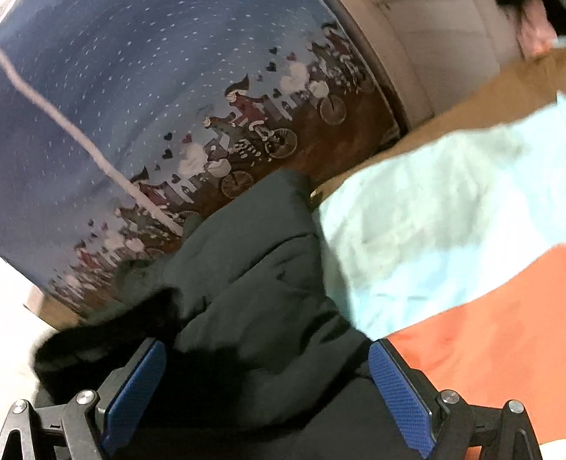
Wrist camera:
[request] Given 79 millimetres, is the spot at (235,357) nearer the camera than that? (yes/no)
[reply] no
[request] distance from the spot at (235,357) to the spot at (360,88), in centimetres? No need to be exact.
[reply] 84 centimetres
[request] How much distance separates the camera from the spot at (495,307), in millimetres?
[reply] 126 millimetres
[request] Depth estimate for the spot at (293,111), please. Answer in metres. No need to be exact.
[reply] 0.70 metres
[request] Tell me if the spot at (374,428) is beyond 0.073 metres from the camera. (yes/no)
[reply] yes
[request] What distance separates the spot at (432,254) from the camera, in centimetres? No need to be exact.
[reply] 17 centimetres
